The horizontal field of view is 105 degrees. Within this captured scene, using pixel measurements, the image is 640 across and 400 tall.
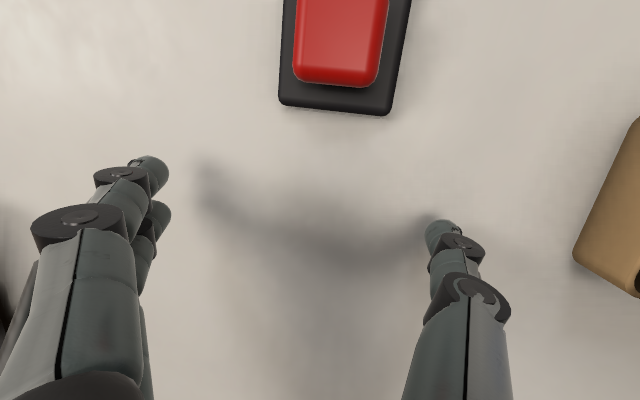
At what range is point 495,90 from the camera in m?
0.132

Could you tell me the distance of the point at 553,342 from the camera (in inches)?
6.60

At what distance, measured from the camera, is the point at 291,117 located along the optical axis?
15.1 centimetres

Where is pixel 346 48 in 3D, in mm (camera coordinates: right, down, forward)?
(12, -69, 112)

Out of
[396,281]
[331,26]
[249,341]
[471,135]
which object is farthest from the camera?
[249,341]

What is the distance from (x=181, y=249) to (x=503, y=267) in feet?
0.746

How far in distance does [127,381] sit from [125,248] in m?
0.035

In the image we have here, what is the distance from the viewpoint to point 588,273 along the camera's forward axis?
152 mm

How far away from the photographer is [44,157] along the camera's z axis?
18.4cm

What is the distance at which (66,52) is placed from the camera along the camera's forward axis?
159 mm

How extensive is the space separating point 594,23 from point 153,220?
0.228 meters

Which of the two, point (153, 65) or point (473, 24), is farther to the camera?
point (153, 65)

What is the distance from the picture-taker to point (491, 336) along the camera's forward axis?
0.209 ft

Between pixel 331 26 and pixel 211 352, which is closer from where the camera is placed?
pixel 331 26

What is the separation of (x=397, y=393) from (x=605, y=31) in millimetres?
263

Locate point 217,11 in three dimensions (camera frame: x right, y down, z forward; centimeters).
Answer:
(-5.9, -10.8, 14.0)

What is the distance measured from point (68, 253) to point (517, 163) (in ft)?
0.629

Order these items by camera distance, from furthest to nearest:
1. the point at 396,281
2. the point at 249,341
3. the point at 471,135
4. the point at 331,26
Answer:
the point at 249,341, the point at 396,281, the point at 471,135, the point at 331,26

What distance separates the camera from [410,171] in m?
0.150

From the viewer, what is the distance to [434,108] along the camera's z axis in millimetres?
138

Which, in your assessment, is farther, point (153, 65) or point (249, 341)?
point (249, 341)

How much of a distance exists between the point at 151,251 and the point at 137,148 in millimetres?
109

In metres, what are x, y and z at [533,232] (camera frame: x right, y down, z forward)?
(0.130, 0.020, 0.149)
